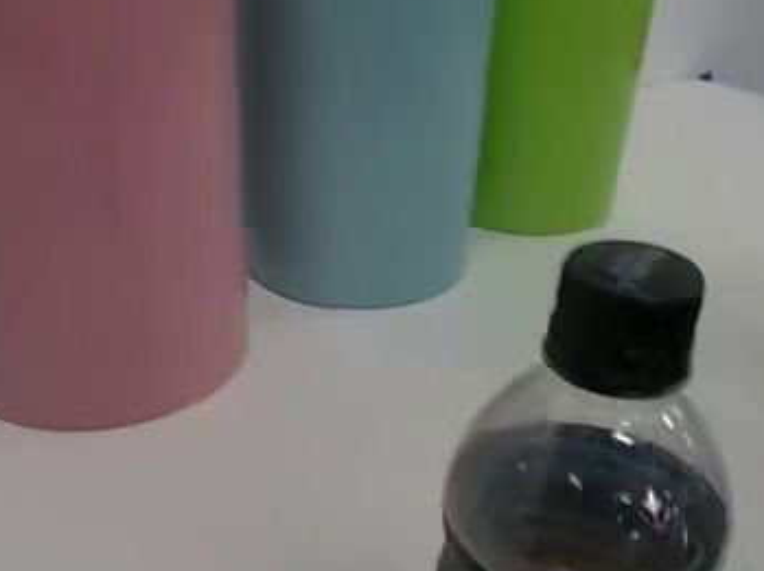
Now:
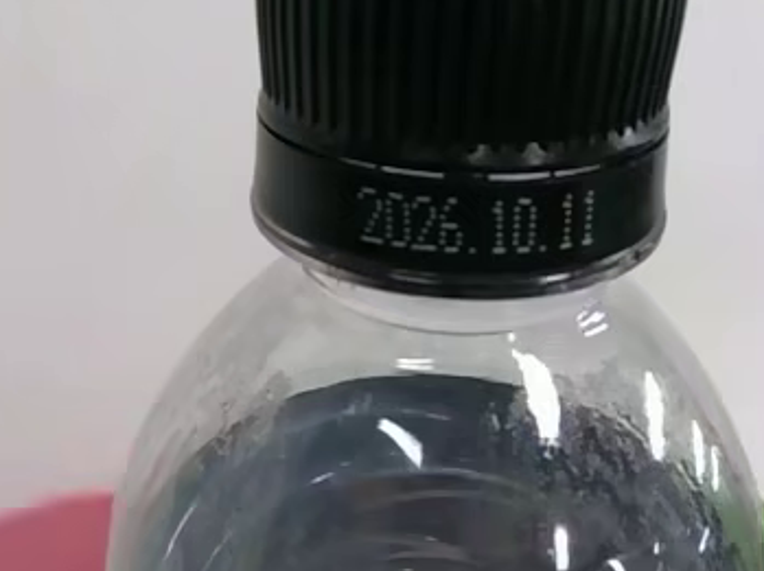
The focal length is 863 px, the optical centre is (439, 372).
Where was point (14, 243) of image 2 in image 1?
out of view
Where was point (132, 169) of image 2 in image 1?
out of view
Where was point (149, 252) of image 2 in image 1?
out of view
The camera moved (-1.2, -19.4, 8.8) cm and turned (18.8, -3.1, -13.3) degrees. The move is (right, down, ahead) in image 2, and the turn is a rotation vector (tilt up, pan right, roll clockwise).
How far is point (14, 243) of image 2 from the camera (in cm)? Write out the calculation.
In image 1: out of view, so can't triangulate
Depth ≈ 38.4 cm
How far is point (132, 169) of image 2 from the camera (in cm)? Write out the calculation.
In image 1: out of view, so can't triangulate
Depth ≈ 39.8 cm
